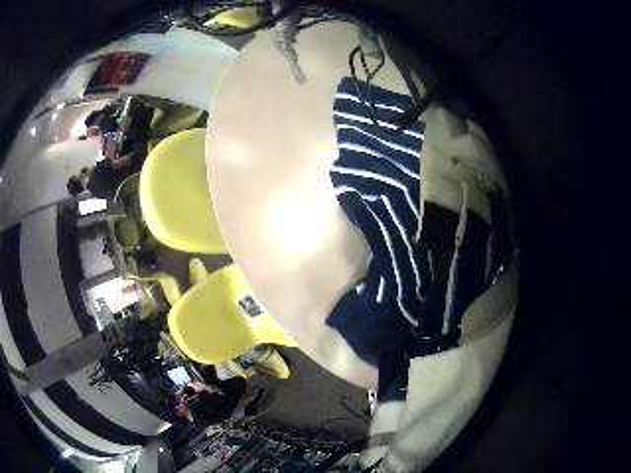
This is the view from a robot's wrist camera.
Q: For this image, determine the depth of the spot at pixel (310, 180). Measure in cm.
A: Roughly 17 centimetres.
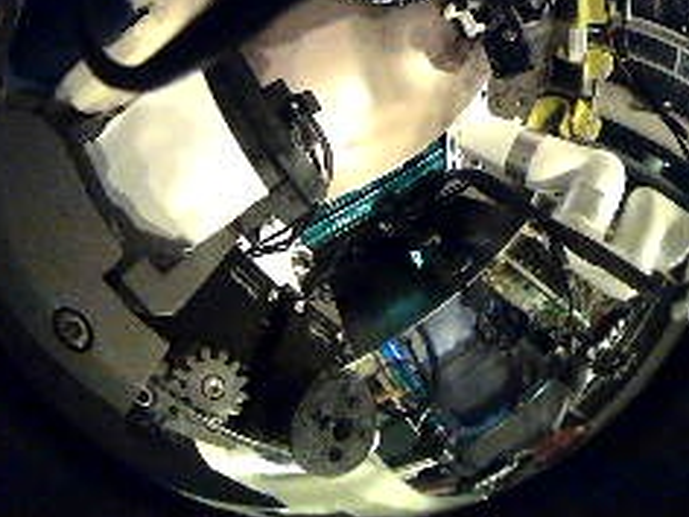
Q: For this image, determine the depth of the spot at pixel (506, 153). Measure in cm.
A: Roughly 29 centimetres.
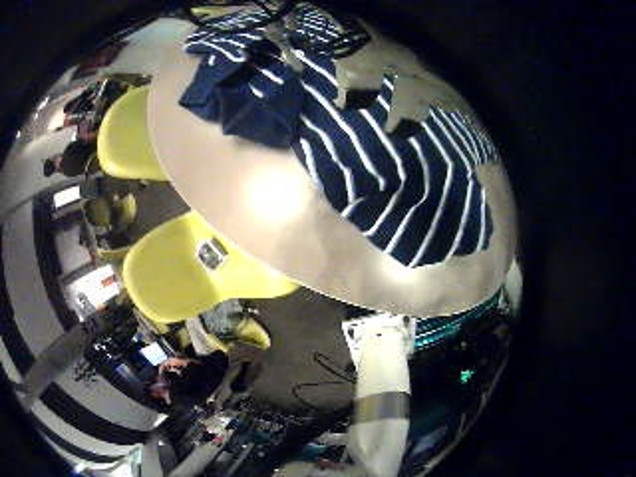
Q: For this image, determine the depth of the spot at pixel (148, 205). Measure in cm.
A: Roughly 165 centimetres.
